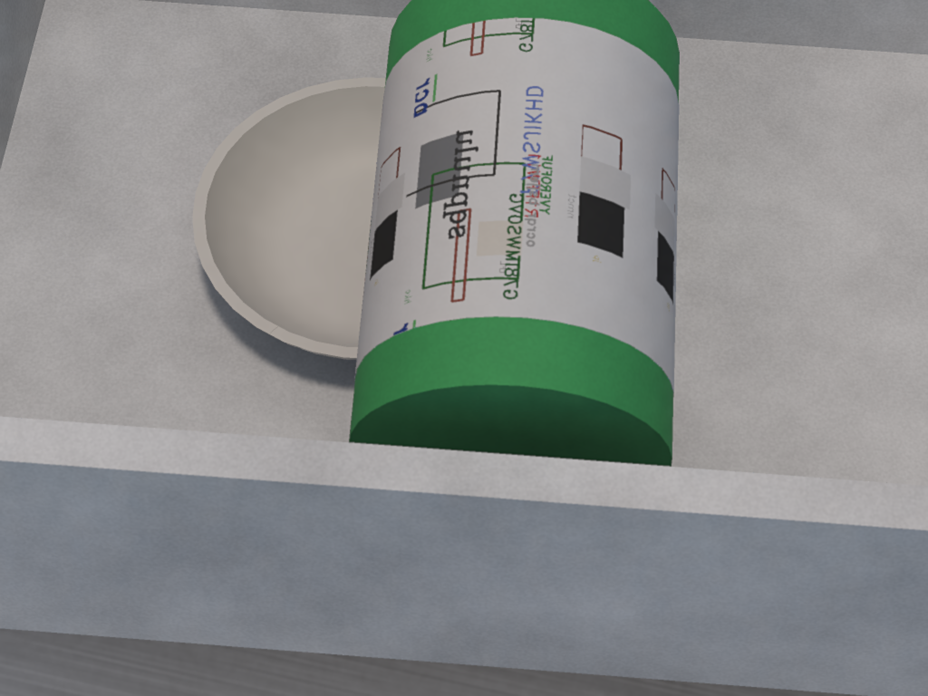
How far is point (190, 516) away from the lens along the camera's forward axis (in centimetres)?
39.4

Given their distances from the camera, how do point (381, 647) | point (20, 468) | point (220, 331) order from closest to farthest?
point (20, 468) → point (381, 647) → point (220, 331)

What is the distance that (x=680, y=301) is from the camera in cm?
49.4

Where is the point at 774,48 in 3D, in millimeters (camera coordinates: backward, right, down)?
(-543, 85, -82)

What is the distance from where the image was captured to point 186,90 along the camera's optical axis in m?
0.530

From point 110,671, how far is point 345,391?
0.288ft

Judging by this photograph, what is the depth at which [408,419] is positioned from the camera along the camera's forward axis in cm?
40.0

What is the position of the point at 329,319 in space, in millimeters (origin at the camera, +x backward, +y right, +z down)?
(-484, -33, -7)

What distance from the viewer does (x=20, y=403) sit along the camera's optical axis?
0.474 meters

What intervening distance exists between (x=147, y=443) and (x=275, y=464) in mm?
25

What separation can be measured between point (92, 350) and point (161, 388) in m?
0.021

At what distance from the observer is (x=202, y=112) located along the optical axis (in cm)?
52.6

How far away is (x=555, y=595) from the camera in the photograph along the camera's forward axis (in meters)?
0.411

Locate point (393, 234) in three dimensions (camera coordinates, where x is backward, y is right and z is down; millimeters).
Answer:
(-415, -15, -24)

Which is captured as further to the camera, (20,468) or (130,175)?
(130,175)

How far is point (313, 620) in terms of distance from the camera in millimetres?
429

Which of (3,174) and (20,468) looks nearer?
(20,468)

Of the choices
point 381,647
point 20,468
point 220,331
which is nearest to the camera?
point 20,468

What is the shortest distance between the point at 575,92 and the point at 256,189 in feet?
0.371

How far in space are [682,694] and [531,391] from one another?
0.305 feet

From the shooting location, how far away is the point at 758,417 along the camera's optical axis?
476 mm

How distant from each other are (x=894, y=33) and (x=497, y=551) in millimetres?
218

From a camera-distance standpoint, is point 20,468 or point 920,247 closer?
point 20,468
